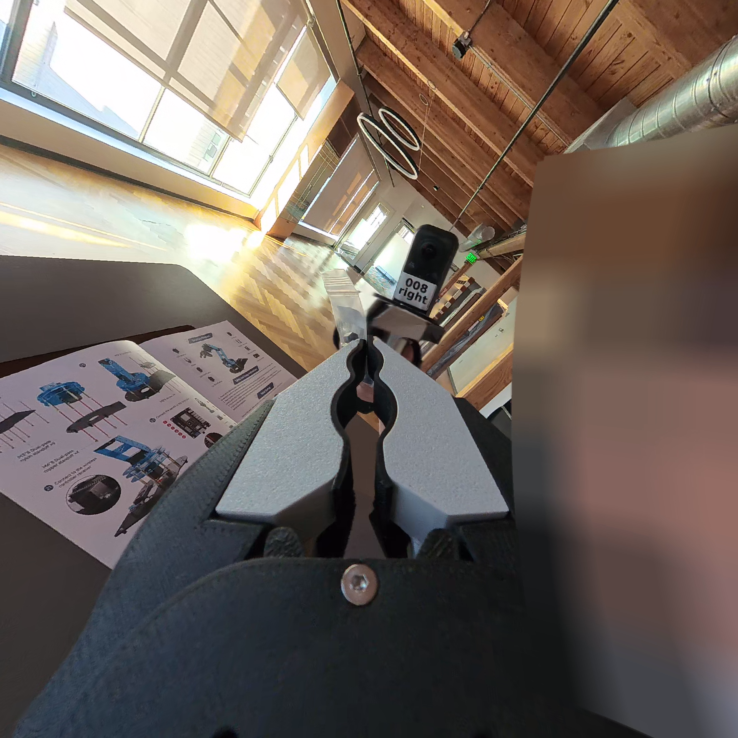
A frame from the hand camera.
Operator: So how far away from us is the spot at 321,73 in this picture? Answer in cm. Reply in plain English.
Robot: The depth at the spot at 321,73 is 475 centimeters.
Operator: Report the depth value at the spot at 199,158. Answer in cm. Reply in plain English.
Robot: Measured from the camera, the spot at 199,158 is 436 centimeters away.
Operator: Find the distance between the spot at 473,519 and the camera. Answer in cm. Reply in plain English.
Robot: Looking through the camera, the spot at 473,519 is about 6 centimeters away.
Operator: which is nearer, the spot at 294,315 or the spot at 126,231
Reply in plain English.
Robot: Comparing the spot at 294,315 and the spot at 126,231, the smaller distance from the camera belongs to the spot at 126,231.
Operator: Tell me the distance between the spot at 294,315 and the spot at 321,73. Answer in cm. Reply in plain English.
Robot: A straight line from the spot at 294,315 to the spot at 321,73 would be 396 centimeters long.
Operator: Guess how far the spot at 9,633 is from the lens. Answer in cm. Reply in plain English.
Robot: Seen from the camera, the spot at 9,633 lies at a depth of 18 centimeters.
Operator: Work out how far the spot at 9,633 is from the spot at 126,231. Answer in cm. Reply in plain English.
Robot: The segment joining the spot at 9,633 and the spot at 126,231 has a length of 341 centimeters.
